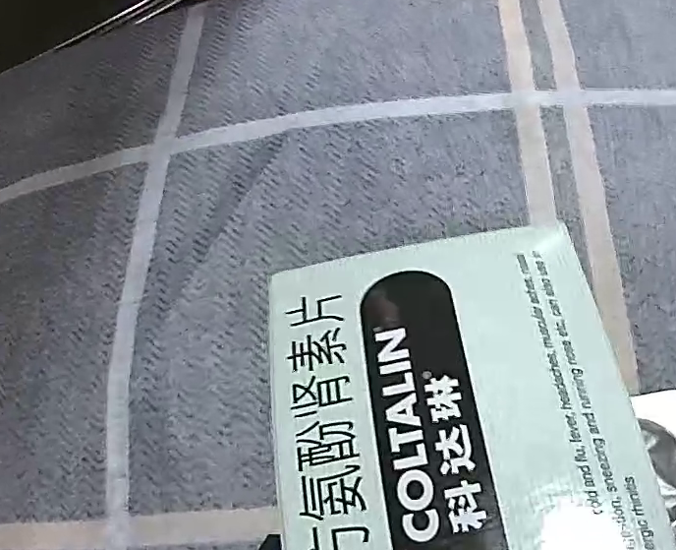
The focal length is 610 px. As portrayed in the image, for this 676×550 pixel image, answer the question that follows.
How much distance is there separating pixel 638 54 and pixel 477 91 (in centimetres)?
5.9

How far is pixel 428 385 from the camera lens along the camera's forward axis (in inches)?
4.38

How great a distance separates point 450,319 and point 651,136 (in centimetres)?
9.7

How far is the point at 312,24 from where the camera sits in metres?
0.20

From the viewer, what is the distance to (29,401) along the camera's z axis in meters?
0.16

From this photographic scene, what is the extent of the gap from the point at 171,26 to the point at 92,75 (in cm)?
3.5

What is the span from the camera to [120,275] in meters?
0.17

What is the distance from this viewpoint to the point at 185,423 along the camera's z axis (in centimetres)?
14.4

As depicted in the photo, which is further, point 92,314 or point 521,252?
point 92,314

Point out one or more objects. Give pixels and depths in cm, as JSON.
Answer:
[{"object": "silver blister pack", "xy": [675, 456], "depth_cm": 11.8}, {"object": "pale green medicine box", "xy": [483, 535], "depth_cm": 9.1}]

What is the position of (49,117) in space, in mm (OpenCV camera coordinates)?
(-115, -65, 213)

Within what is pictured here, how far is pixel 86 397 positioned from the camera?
0.503ft

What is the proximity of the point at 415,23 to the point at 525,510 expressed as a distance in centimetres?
16.6

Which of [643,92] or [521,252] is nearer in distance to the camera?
[521,252]

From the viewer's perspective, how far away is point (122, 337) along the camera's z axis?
0.16 meters

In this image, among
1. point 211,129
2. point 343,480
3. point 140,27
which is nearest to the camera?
point 343,480

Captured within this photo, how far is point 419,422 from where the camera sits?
10.7 cm

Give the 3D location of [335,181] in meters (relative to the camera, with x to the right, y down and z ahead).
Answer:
(-0.001, -0.026, 0.170)
